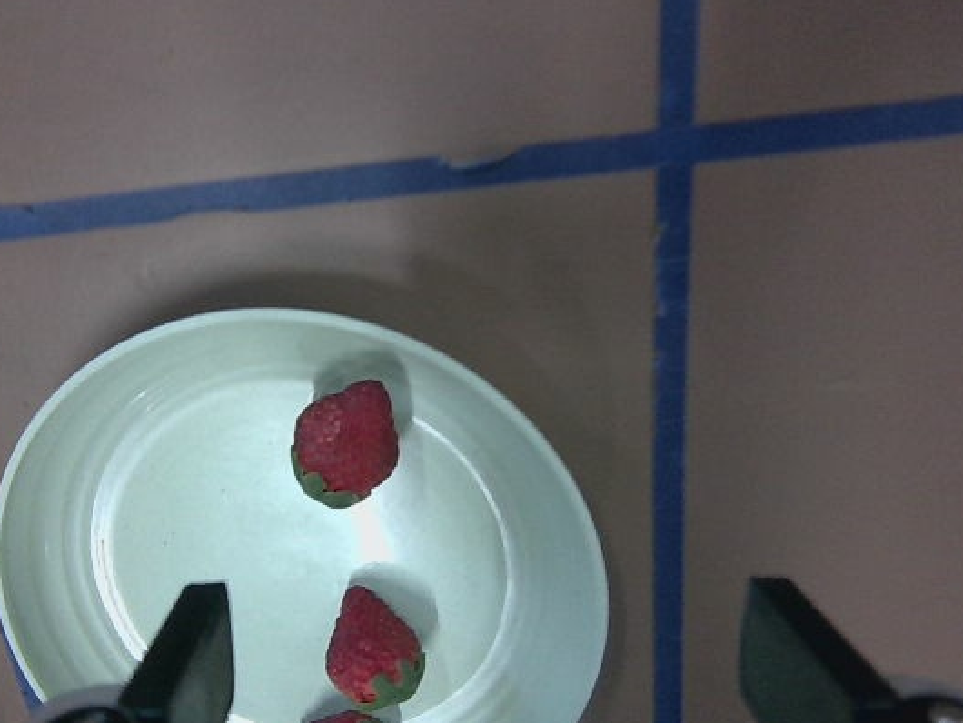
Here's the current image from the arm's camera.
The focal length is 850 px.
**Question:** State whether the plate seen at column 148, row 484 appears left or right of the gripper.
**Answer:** I'm going with left.

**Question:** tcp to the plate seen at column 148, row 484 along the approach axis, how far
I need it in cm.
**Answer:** 11.4 centimetres from the fingertips.

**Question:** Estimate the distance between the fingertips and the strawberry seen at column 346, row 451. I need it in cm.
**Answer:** Around 8.9 centimetres, I'd say.

